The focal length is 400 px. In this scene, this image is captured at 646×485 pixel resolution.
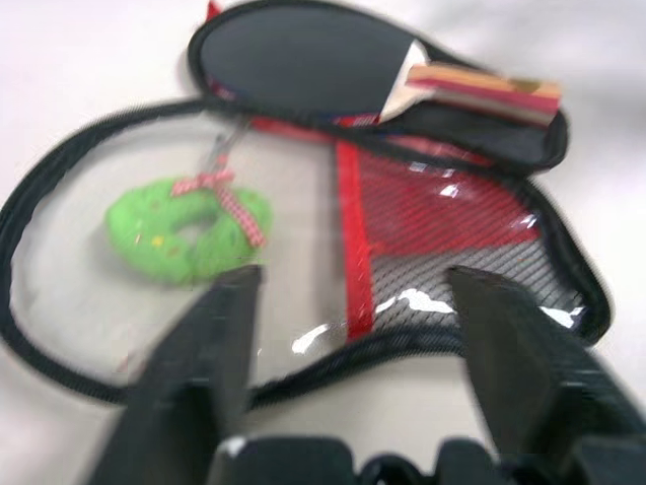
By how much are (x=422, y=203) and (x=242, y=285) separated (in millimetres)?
149

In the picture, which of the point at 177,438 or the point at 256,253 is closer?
the point at 177,438

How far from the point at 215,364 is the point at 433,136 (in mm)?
205

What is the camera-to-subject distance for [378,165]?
226 mm

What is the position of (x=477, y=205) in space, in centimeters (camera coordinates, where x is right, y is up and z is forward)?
(8.5, 2.0, 21.9)

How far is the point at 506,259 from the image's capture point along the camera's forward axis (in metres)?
0.203

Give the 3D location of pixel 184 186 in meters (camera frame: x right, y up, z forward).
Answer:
(-0.066, 0.027, 0.189)

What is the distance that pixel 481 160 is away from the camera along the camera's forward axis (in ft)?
0.751

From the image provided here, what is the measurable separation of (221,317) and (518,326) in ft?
0.182

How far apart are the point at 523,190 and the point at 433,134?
6.1 cm

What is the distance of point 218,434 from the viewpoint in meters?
0.073

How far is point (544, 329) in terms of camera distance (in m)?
0.073

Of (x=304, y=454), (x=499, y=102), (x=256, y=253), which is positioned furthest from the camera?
(x=499, y=102)

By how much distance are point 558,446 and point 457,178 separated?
0.179m

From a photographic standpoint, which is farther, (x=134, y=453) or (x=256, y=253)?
(x=256, y=253)

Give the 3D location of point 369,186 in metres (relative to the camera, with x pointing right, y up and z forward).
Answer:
(0.025, 0.030, 0.214)

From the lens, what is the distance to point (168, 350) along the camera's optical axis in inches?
2.78

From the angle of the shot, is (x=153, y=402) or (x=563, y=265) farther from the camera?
(x=563, y=265)

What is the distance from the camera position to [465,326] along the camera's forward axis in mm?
98

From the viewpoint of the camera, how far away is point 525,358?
0.071 m

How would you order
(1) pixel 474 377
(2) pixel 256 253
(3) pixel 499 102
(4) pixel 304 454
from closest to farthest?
1. (4) pixel 304 454
2. (1) pixel 474 377
3. (2) pixel 256 253
4. (3) pixel 499 102

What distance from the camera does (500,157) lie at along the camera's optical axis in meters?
0.229

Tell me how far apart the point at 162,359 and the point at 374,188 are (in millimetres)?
162
